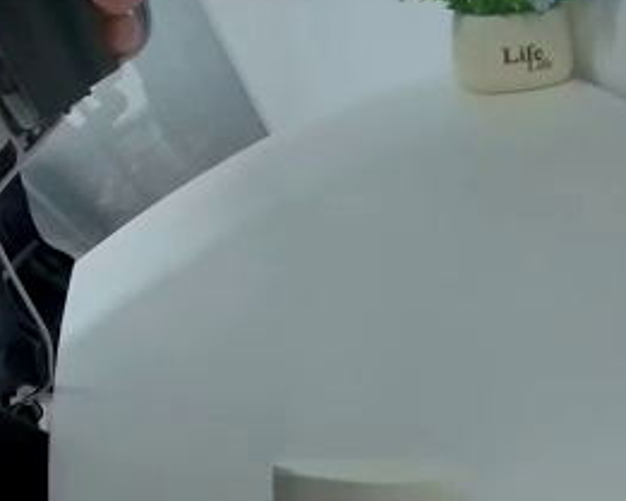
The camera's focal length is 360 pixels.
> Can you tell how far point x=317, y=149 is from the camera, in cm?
about 34.5 cm
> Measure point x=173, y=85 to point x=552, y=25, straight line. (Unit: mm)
about 1620 mm
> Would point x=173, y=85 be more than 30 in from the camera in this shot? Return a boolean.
true
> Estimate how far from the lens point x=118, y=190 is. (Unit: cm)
about 195.3 cm
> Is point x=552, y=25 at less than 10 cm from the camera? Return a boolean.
false
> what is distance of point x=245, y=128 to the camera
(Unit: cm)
about 168.7 cm
